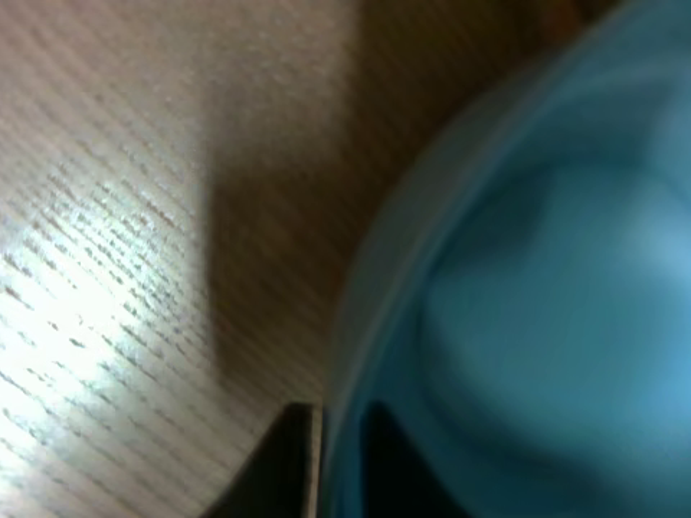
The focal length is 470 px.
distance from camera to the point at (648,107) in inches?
4.4
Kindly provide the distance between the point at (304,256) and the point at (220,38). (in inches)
2.1
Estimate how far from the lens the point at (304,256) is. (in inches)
4.6
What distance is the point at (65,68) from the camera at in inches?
3.7
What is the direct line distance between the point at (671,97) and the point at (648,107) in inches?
0.2
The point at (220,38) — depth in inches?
3.9
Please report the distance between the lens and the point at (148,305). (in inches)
4.3
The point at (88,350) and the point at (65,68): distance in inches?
2.5
